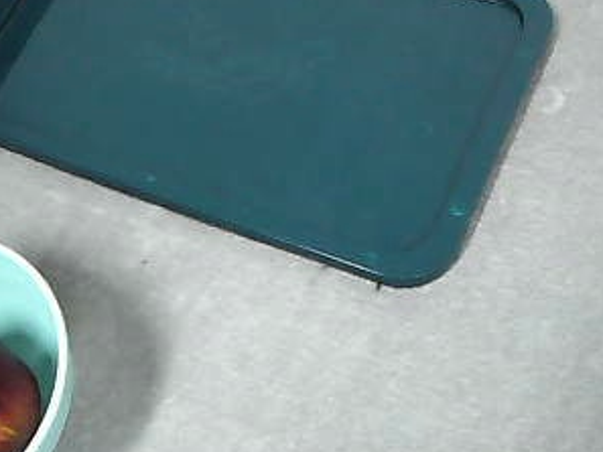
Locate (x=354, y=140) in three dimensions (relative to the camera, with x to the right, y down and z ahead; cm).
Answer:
(2.3, -3.8, 42.0)

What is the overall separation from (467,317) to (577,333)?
0.042 meters

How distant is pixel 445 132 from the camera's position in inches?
16.47

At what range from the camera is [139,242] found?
1.343ft

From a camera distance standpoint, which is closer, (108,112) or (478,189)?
(478,189)

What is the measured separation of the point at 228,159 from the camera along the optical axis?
0.421 m

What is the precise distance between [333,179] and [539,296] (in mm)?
100

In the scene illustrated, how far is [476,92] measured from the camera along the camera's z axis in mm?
427

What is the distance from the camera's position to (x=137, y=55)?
1.493ft

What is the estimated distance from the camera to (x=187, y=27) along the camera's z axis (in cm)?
46.1

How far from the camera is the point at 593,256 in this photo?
0.390 meters

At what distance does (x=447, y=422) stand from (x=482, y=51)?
0.176m

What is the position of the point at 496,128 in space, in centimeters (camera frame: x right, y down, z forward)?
(8.4, -4.2, 41.4)

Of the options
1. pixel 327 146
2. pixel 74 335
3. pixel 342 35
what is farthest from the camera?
pixel 342 35

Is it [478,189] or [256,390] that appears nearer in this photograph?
[256,390]

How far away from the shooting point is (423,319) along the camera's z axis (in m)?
0.381

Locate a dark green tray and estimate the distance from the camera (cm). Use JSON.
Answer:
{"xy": [250, 71], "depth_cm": 44.4}
